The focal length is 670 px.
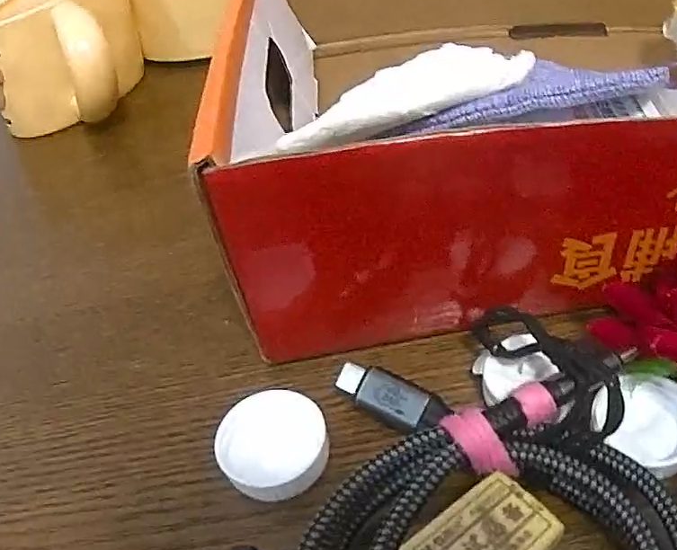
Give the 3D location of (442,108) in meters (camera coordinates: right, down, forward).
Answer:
(0.030, -0.051, 0.197)

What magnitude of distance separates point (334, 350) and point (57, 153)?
0.767 ft

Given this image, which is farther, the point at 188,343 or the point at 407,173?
the point at 188,343

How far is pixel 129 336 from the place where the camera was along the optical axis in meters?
0.225

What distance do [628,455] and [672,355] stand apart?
27 mm

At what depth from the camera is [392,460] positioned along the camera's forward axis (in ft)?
0.498

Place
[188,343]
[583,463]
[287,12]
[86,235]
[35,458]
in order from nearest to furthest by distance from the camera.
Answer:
[583,463]
[35,458]
[188,343]
[86,235]
[287,12]

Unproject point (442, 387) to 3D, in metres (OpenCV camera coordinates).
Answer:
(0.029, 0.031, 0.184)

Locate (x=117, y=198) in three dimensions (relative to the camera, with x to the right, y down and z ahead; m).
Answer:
(-0.101, -0.037, 0.294)

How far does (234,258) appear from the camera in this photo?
170 mm

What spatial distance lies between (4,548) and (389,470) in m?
0.121

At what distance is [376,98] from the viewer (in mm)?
201

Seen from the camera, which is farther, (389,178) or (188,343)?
(188,343)

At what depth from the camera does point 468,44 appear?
0.353m

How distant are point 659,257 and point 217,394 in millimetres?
137

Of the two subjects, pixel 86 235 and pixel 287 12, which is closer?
pixel 86 235

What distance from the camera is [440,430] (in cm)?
15.5

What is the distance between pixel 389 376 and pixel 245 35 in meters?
0.137

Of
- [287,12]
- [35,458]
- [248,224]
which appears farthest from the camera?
[287,12]

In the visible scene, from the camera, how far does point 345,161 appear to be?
15.1 centimetres

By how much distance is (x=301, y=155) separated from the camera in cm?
15.0

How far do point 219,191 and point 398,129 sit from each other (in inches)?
2.59

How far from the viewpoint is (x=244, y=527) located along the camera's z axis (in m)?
0.163
